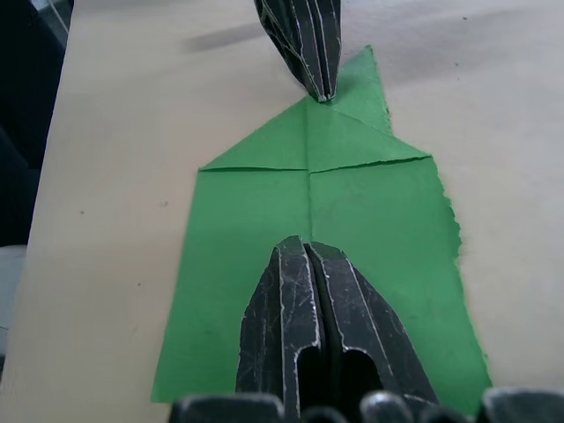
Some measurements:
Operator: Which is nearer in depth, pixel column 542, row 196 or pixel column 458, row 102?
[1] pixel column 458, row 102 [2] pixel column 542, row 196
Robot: 2
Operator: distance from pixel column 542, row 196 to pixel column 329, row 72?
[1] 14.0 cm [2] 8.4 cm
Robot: 2
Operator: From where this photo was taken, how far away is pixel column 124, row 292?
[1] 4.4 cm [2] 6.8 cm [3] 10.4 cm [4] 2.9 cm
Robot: 3
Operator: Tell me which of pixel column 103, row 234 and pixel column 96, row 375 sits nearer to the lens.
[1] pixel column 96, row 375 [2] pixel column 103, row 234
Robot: 1
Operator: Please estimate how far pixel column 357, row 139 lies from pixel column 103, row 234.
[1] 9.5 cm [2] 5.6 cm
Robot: 1
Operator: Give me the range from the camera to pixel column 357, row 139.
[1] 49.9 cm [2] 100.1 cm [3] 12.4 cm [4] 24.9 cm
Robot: 3
